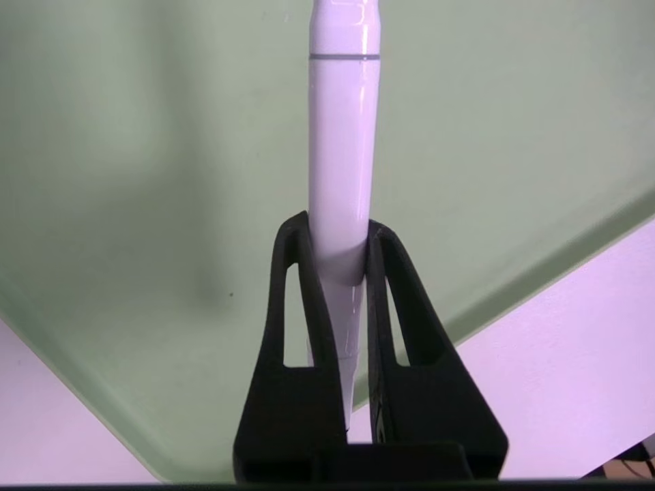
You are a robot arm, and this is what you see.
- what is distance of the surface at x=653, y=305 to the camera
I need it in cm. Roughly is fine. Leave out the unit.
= 26
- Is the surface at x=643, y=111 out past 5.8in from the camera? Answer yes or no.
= yes
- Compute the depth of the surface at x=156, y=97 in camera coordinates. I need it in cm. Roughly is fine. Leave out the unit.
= 19
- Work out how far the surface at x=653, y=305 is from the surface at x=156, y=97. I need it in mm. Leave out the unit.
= 286
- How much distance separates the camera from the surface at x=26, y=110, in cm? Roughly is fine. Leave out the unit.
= 19
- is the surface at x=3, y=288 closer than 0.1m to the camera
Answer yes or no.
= no
